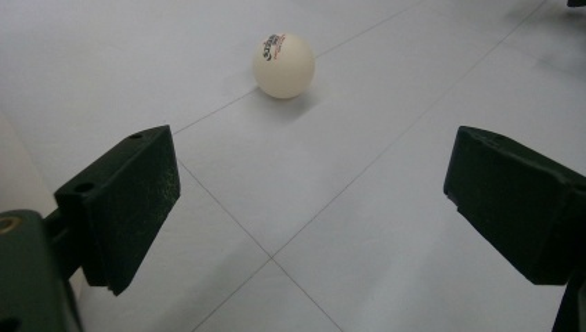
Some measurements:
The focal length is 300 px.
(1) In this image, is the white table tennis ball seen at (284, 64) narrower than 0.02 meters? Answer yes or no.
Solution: no
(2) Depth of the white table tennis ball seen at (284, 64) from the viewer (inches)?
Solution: 6.9 inches
